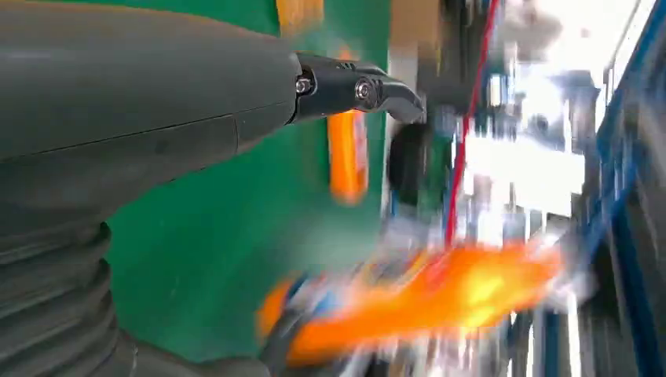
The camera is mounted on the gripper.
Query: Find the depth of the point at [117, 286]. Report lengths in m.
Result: Looks like 0.355 m.
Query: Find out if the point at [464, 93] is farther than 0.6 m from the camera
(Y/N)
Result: Y.
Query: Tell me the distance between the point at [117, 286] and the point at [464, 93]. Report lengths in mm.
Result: About 1027 mm, straight-line.
